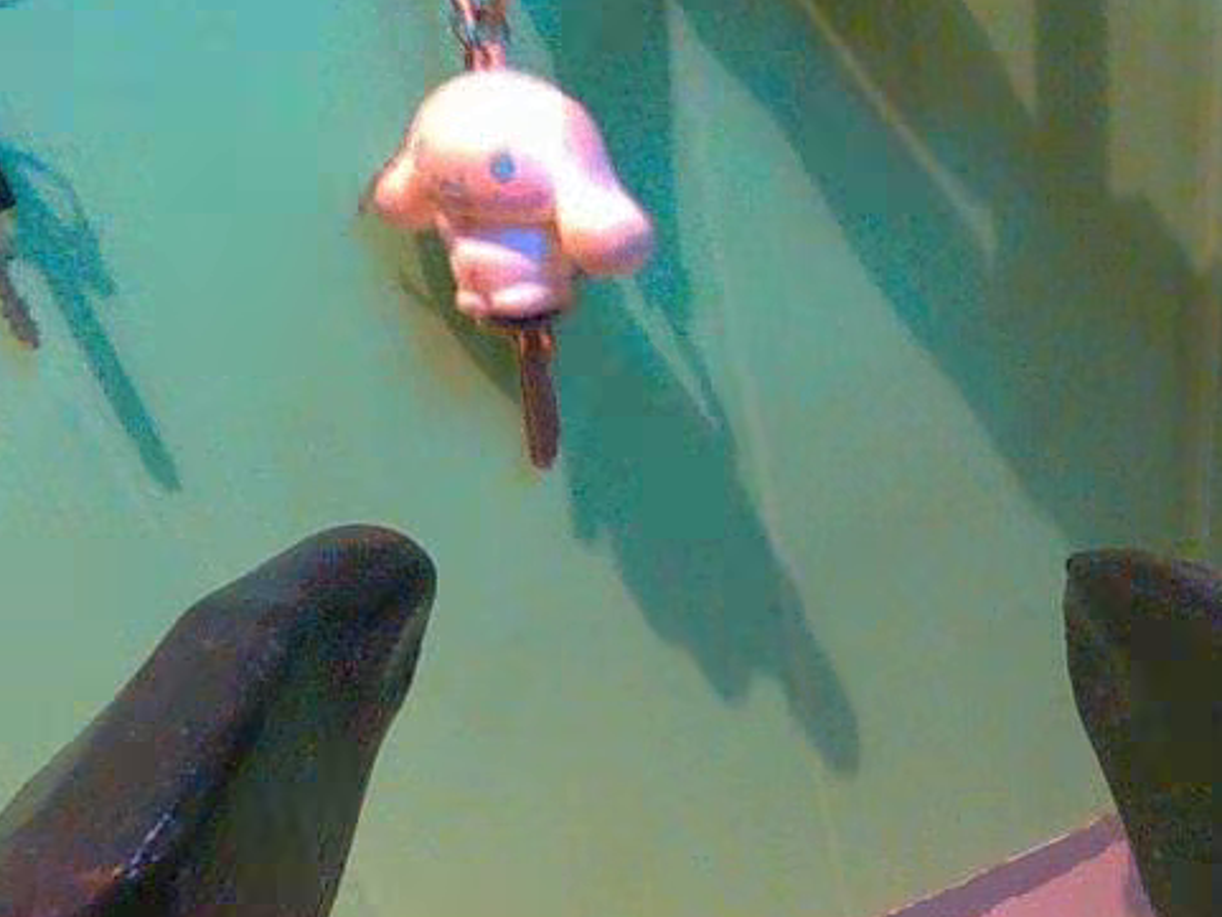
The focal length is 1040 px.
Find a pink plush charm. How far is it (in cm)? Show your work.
Location: (504, 168)
Opposite edges: (422, 106), (585, 274)
Span in pixels = √((585 − 422)² + (274 − 106)²) = 234 px
Physical span ≈ 3.7 cm
Distance from the camera = focal length × physical span ÷ span in pixels = 1040 × 3.7 ÷ 234 = 16.4 cm
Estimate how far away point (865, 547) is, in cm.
25.5
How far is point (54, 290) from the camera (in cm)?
18.3
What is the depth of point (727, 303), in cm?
21.7
